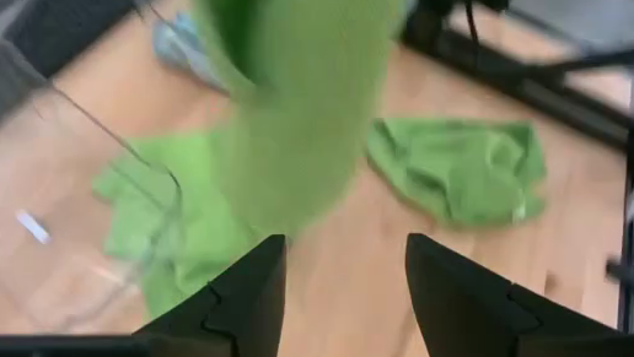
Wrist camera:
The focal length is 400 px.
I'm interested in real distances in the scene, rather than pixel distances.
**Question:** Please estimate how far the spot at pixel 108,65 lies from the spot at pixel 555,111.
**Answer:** 0.631 meters

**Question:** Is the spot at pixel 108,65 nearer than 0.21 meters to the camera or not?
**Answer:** No

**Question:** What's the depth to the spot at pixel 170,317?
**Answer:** 0.063 meters

